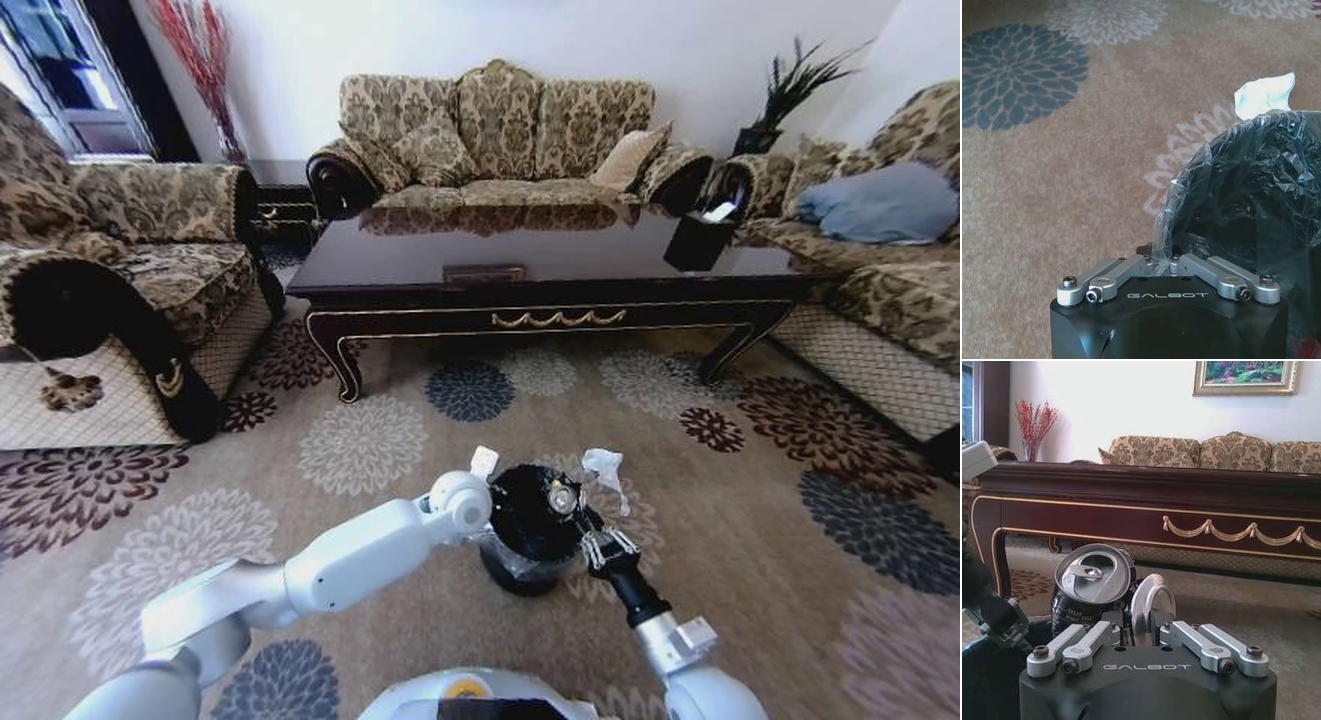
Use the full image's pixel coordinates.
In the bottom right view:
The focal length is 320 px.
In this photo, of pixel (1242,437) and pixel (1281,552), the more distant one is pixel (1242,437).
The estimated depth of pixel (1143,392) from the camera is 2.85 meters.
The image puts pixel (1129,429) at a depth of 2.92 meters.
